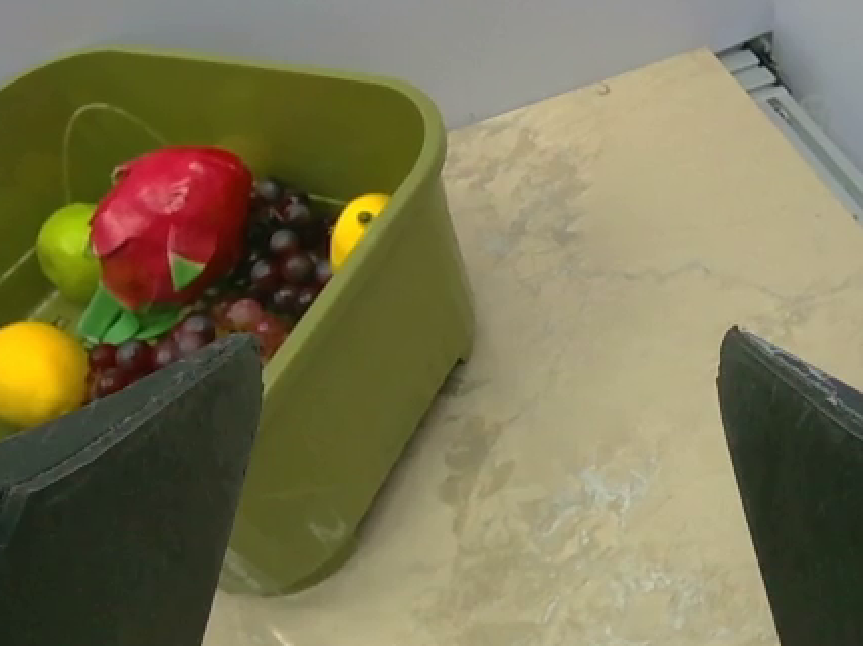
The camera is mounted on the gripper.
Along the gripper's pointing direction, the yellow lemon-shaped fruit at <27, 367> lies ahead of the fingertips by 17.6 centimeters.
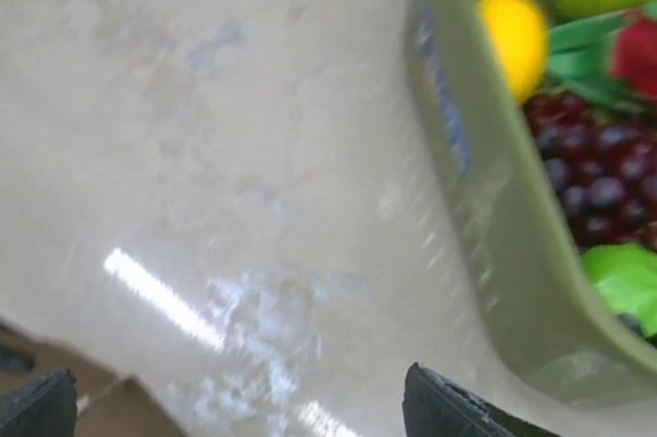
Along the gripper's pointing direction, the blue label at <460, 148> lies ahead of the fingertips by 23.6 centimeters.
